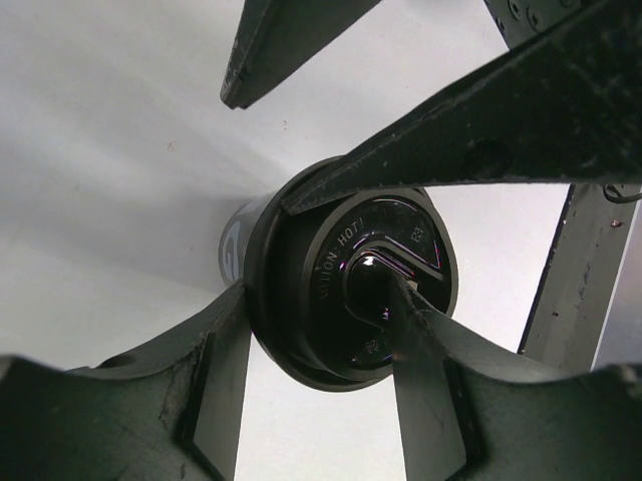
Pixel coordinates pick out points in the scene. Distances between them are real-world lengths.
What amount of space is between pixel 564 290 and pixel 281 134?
31.9 centimetres

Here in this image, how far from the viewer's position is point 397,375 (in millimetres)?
129

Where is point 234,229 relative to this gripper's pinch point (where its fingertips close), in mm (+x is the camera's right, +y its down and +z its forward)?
(-45, -25, 52)

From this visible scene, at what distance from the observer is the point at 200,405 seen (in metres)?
0.083

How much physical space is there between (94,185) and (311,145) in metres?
0.121

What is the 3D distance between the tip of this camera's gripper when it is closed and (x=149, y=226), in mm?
105

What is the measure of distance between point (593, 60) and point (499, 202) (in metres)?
0.306

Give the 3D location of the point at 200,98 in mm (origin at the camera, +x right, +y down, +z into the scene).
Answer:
(-67, -78, 210)

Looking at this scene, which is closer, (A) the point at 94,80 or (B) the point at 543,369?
(B) the point at 543,369

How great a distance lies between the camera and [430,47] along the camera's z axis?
0.283 metres

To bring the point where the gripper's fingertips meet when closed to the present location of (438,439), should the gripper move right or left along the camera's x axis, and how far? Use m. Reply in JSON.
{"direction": "right", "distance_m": 0.027}

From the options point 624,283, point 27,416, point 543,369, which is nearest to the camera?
point 27,416

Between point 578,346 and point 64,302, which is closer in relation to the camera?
point 64,302

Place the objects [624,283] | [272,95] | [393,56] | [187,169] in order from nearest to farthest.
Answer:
[187,169], [272,95], [393,56], [624,283]

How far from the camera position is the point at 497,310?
334 millimetres

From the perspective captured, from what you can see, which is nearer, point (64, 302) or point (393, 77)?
point (64, 302)

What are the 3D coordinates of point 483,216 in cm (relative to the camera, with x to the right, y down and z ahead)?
(13.0, -2.2, 32.0)

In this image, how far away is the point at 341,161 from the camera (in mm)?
106

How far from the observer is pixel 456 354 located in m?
0.080

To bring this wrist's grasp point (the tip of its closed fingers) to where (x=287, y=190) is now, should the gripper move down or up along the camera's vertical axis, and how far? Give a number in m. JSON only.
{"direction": "up", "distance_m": 0.036}

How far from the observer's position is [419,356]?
99 millimetres

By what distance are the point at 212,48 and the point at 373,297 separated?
0.164 meters

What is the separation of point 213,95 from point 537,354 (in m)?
0.352

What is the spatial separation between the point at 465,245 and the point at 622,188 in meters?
0.239

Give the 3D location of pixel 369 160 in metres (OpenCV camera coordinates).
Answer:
(0.011, -0.019, 0.092)

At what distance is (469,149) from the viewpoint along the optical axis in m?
0.068

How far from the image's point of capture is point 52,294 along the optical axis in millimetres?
181
